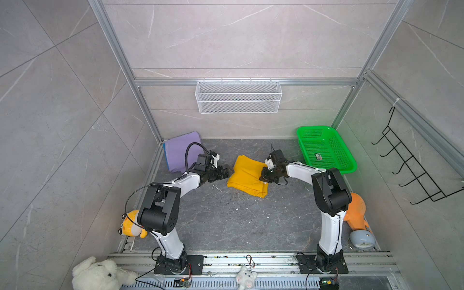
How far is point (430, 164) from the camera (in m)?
0.626
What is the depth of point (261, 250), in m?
0.792
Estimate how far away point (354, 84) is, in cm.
94.9
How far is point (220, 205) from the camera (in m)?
0.925
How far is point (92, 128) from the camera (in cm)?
68.9
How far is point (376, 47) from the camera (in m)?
0.812
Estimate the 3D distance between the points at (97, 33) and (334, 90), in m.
1.165
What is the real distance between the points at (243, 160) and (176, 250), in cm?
60.2
